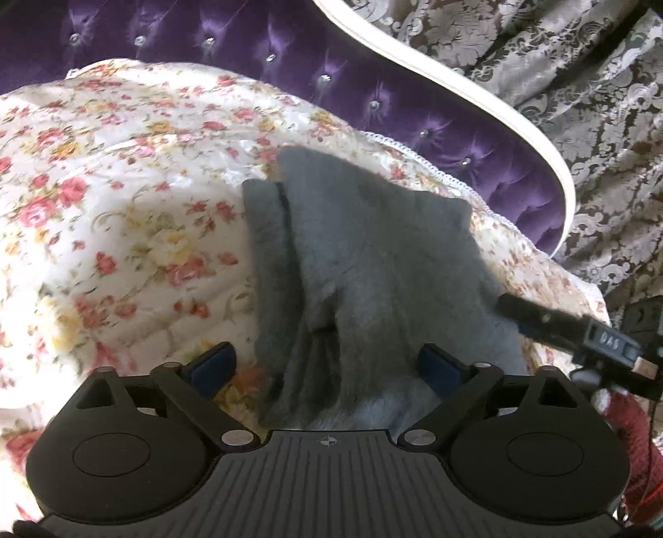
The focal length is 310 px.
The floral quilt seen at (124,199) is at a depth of 16 centimetres.
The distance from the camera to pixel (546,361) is 31 centimetres.
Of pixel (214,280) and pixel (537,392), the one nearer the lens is pixel (537,392).
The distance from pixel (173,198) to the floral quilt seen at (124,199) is 3 centimetres.
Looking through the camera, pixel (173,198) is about 18 centimetres away.
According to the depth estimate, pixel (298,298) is 17 centimetres from the camera.
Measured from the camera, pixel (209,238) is 18 centimetres away.
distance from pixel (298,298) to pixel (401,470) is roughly 12 centimetres
